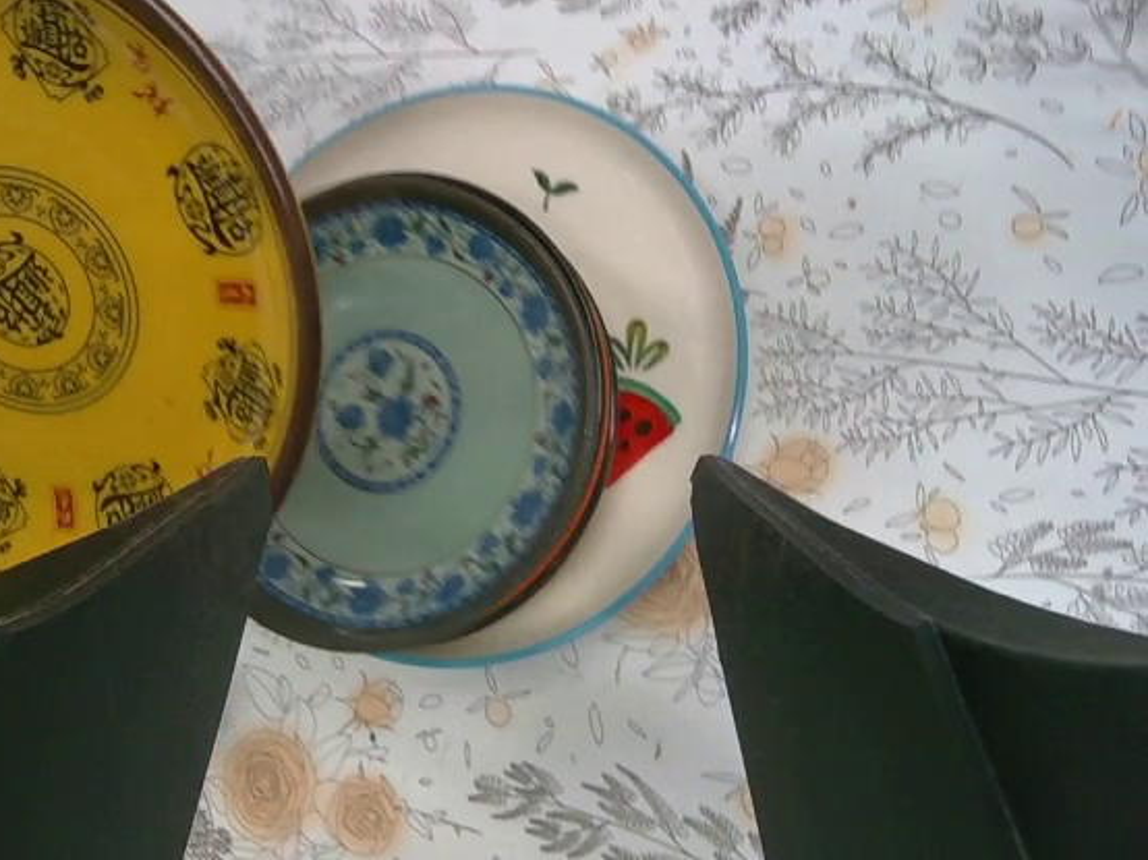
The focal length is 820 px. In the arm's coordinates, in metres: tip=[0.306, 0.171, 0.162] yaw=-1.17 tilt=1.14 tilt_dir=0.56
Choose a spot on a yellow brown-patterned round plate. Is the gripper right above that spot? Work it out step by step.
Yellow brown-patterned round plate: at (73, 301)
Spot straight below the gripper: (587, 510)
Error right in the picture ≈ -0.094 m
Error up in the picture ≈ 0.041 m
Picture right, in the arm's axes = (cos(yaw), sin(yaw)) = (cos(-1.17), sin(-1.17)) = (0.390, -0.921)
Picture up, in the arm's axes = (-sin(yaw), cos(yaw)) = (0.921, 0.390)
Move = error right × picture right + error up × picture up = -0.094 × (0.390, -0.921) + 0.041 × (0.921, 0.390) = (0.001, 0.103) m
New position = tip + move = (0.306, 0.171) + (0.001, 0.103) = (0.307, 0.274) m
Distance to move = √(0.001² + 0.103²) = 0.103 m
Lined up (within 0.02 m)? 0.103 ≥ 0.02, so no
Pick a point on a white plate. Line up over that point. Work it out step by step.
White plate: at (624, 216)
Spot straight below the gripper: (587, 510)
Error right in the picture ≈ 0.009 m
Error up in the picture ≈ 0.101 m
Picture right, in the arm's axes = (cos(yaw), sin(yaw)) = (cos(-1.17), sin(-1.17)) = (0.390, -0.921)
Picture up, in the arm's axes = (-sin(yaw), cos(yaw)) = (0.921, 0.390)
Move = error right × picture right + error up × picture up = 0.009 × (0.390, -0.921) + 0.101 × (0.921, 0.390) = (0.097, 0.031) m
New position = tip + move = (0.306, 0.171) + (0.097, 0.031) = (0.403, 0.202) m
Distance to move = √(0.097² + 0.031²) = 0.102 m
Lined up before moving (within 0.02 m)? 0.102 ≥ 0.02, so no
